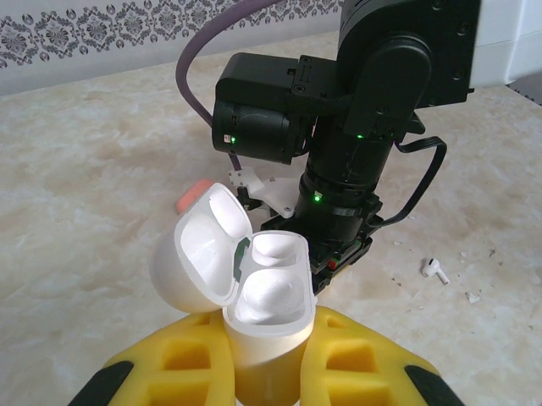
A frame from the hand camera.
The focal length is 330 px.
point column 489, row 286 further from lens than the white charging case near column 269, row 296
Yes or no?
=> Yes.
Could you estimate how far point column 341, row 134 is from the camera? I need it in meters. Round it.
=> The camera is 0.22 meters from point column 341, row 134.
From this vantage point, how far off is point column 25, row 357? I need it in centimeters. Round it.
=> I'd say 30 centimeters.
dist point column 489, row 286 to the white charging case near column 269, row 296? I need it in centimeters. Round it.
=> Approximately 39 centimeters.
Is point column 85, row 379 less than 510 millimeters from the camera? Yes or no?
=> Yes.
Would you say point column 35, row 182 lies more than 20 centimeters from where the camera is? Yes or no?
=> Yes.
